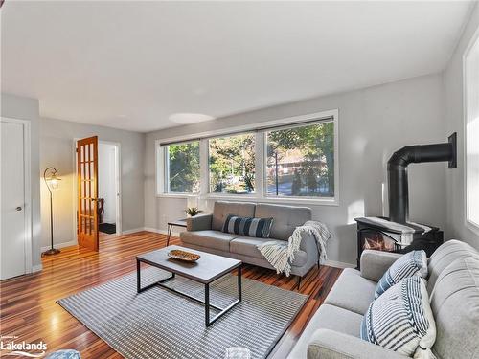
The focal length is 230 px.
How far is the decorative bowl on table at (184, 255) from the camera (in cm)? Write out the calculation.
Endpoints: (168, 252), (199, 259)
True span ≈ 33.4 cm
Span in the image = √((199 − 168)² + (259 − 252)²) = 32 px
Depth = focal length × true span ÷ span in the image = 230 × 33.4 ÷ 32 = 240.1 cm
